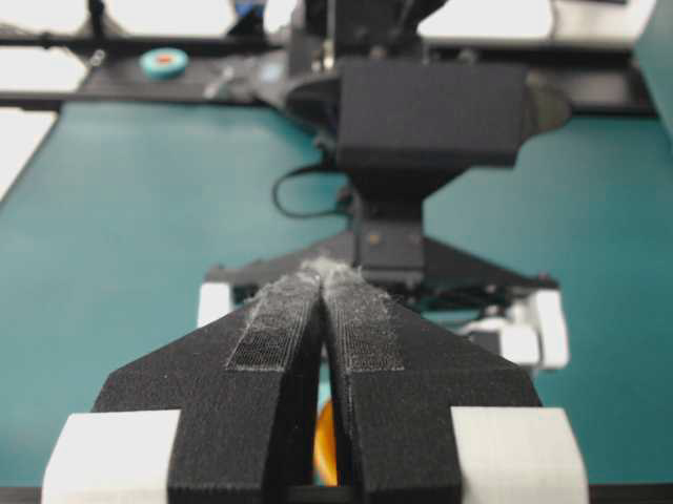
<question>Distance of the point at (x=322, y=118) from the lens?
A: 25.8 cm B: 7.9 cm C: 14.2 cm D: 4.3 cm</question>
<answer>A: 25.8 cm</answer>
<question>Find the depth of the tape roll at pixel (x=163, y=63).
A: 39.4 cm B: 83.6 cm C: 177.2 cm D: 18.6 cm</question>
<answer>B: 83.6 cm</answer>
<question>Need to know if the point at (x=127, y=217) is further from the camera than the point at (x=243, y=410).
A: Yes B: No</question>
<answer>A: Yes</answer>
